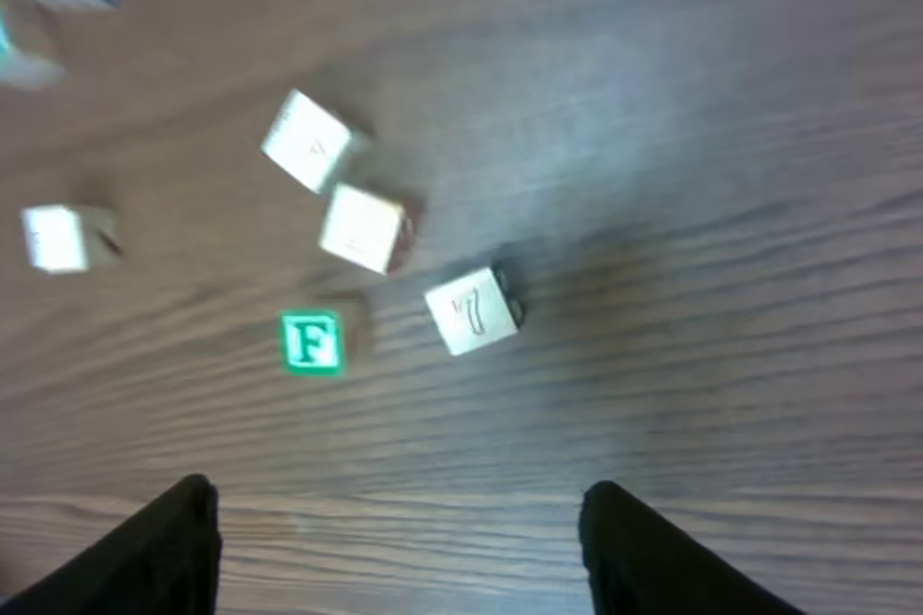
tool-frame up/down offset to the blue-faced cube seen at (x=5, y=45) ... 7.6 cm up
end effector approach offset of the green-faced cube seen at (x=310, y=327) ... 15.0 cm
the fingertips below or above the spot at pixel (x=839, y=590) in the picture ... Above
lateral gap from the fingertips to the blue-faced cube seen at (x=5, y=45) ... 20.6 cm left
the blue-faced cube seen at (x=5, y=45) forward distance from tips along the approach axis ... 23.2 cm
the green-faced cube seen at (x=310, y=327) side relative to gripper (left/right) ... Left
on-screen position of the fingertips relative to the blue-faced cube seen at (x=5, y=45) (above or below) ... Below
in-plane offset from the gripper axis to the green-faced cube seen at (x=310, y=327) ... 4.7 cm left, then 4.1 cm down
